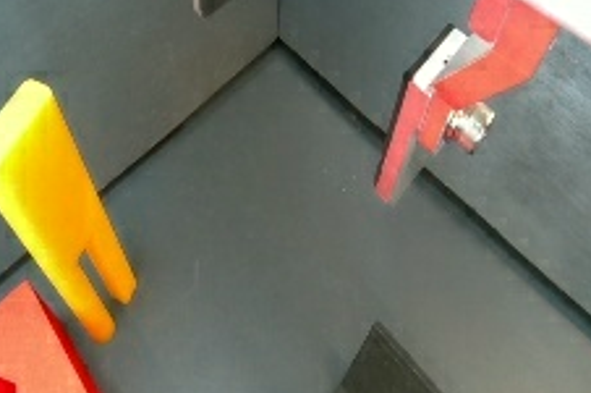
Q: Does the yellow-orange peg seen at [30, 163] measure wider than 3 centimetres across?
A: Yes.
